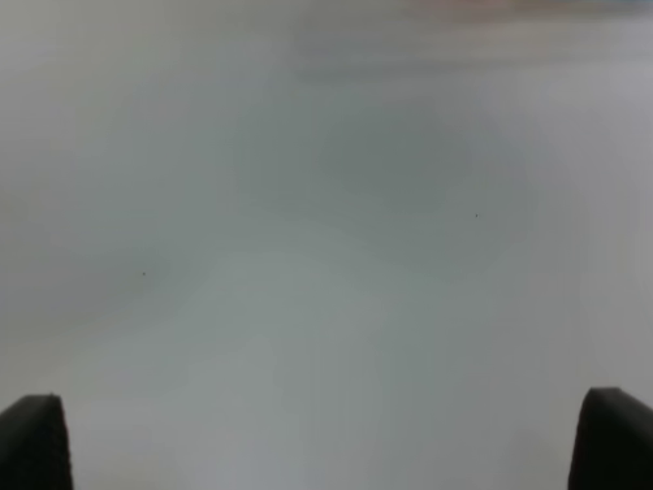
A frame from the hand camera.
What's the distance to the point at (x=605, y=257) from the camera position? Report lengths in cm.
Roughly 40.7 centimetres.
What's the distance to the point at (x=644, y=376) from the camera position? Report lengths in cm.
Roughly 37.0 centimetres.
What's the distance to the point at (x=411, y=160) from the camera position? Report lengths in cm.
Roughly 44.5 centimetres.
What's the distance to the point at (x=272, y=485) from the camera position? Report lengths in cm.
Roughly 34.0 centimetres.
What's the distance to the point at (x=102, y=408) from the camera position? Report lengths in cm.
Roughly 35.9 centimetres.
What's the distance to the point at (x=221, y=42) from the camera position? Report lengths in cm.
Roughly 50.7 centimetres.
